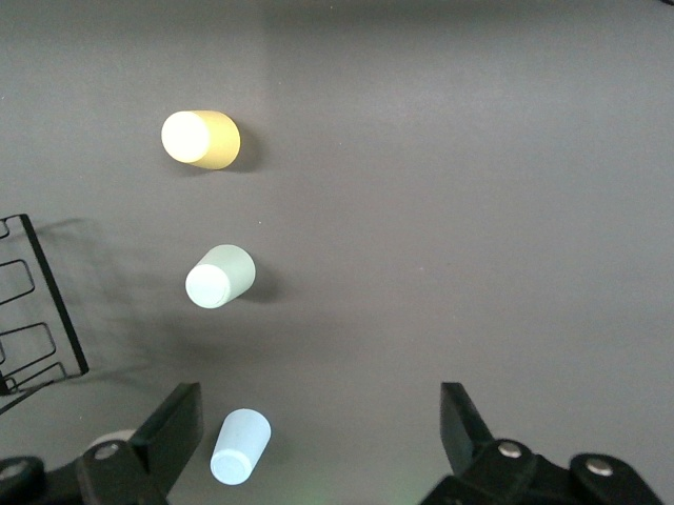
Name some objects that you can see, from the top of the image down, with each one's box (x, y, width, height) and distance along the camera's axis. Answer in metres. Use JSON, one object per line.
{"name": "yellow cup", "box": [161, 110, 79, 59], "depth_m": 0.461}
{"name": "black wire rack", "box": [0, 215, 88, 200], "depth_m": 0.617}

